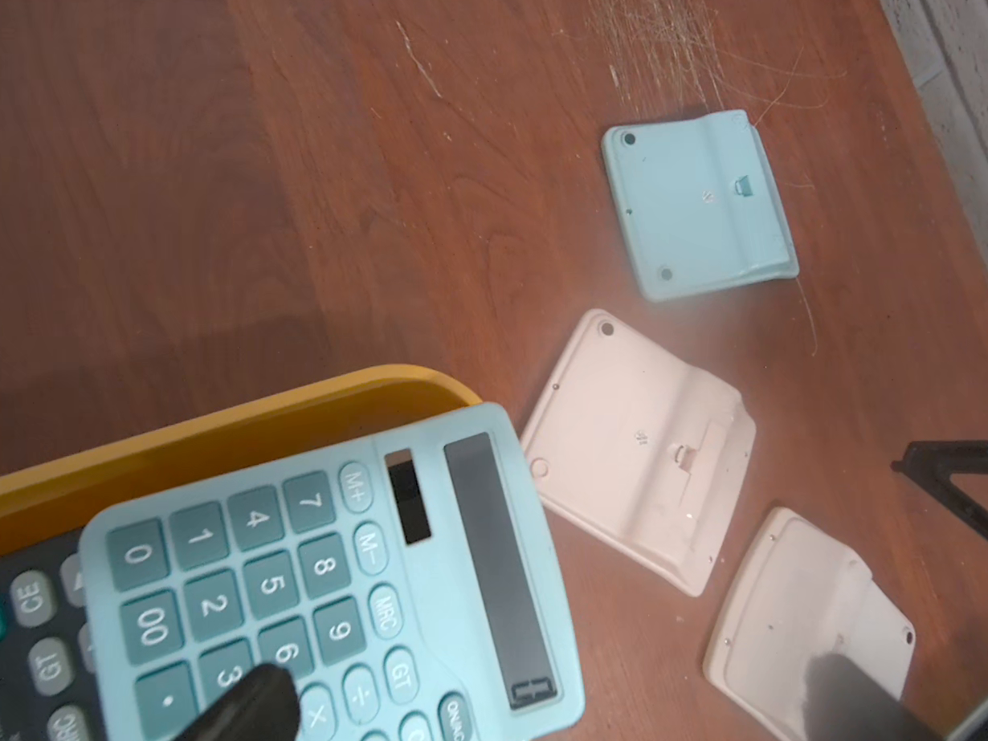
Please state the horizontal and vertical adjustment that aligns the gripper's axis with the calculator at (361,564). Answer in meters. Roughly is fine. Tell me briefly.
Move 0.07 meters to the left and 0.06 meters down.
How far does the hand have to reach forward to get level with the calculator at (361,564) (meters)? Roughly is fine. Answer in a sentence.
The gripper's remaining advance to be level with the calculator at (361,564) is 0.08 meters.
